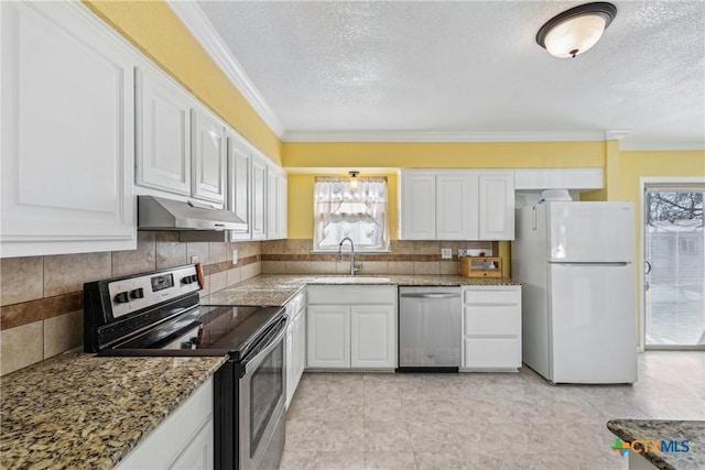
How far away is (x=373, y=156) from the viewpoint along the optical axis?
370 cm

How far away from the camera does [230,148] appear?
2189mm

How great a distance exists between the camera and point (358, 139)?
369cm

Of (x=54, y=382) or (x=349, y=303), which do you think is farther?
(x=349, y=303)

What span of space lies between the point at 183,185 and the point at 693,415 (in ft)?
12.6

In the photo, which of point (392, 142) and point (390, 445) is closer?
point (390, 445)

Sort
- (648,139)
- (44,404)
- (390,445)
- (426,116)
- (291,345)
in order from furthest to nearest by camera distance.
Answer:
(648,139)
(426,116)
(291,345)
(390,445)
(44,404)

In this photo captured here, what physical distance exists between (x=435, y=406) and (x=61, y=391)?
244 cm

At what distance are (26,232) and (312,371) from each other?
9.46 ft

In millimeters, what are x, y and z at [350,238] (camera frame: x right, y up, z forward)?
(-20, -39, 4059)

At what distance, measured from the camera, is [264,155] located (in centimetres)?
298

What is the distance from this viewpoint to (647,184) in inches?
157

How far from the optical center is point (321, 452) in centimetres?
212

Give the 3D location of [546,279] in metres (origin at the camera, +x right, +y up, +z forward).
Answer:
(1.79, -0.41, 3.13)

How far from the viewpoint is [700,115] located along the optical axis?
3078 millimetres

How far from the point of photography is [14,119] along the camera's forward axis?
31.4 inches

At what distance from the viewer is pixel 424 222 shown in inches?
144

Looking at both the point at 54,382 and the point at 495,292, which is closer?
the point at 54,382

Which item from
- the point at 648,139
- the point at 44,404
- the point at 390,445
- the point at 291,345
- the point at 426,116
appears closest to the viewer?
the point at 44,404

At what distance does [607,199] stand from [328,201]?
3.00m

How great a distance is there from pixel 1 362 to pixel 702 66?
12.8ft

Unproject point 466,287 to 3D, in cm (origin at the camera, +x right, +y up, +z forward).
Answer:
(111, -51, 331)

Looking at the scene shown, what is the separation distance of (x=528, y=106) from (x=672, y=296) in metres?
3.09
